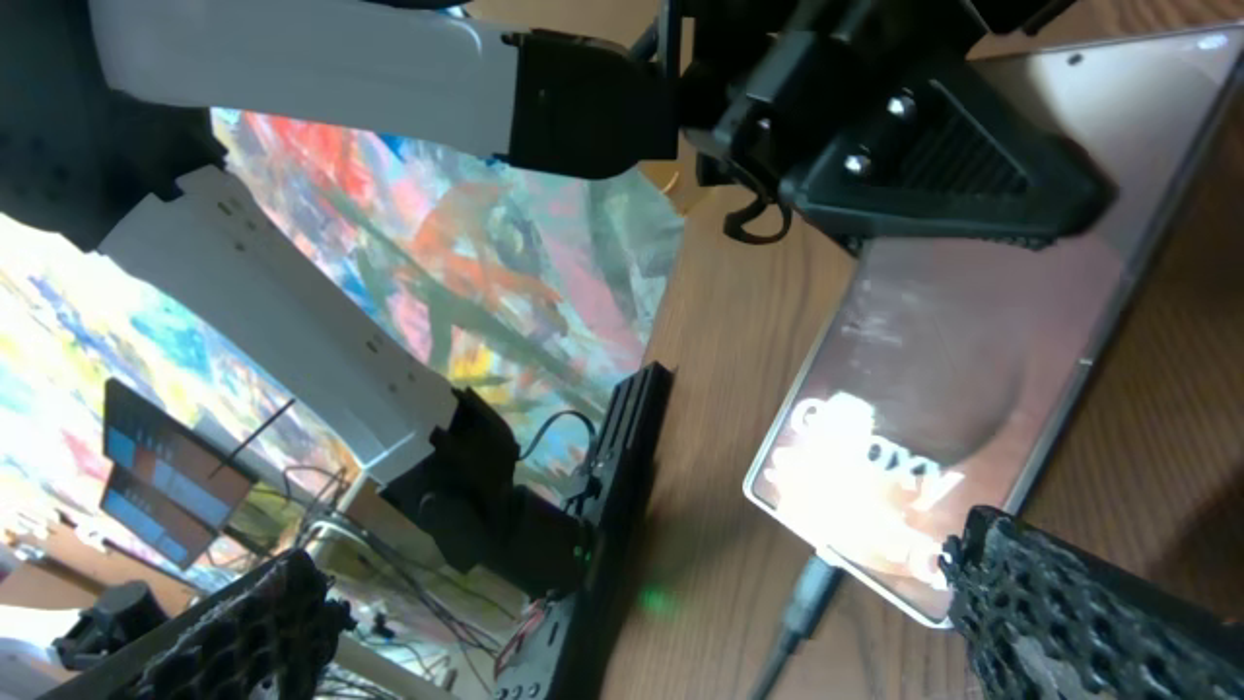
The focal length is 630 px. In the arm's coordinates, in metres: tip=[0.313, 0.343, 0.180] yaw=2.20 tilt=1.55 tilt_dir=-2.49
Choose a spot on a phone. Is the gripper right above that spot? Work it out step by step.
Phone: at (930, 399)
Going straight down, the gripper lands: below the image
Gap right in the image ≈ 0.050 m
Gap up in the image ≈ 0.074 m
Image right, in the arm's axes = (cos(yaw), sin(yaw)) = (cos(2.20), sin(2.20)) = (-0.589, 0.808)
Image up, in the arm's axes = (-sin(yaw), cos(yaw)) = (-0.808, -0.589)
Move = gap right × image right + gap up × image up = 0.050 × (-0.589, 0.808) + 0.074 × (-0.808, -0.589) = (-0.089, -0.003) m
Goal = tip + move = (0.313, 0.343) + (-0.089, -0.003) = (0.224, 0.340) m
Length of the move = √((-0.089)² + (-0.003)²) = 0.089 m
Lined up (within 0.02 m)? 0.089 ≥ 0.02, so no
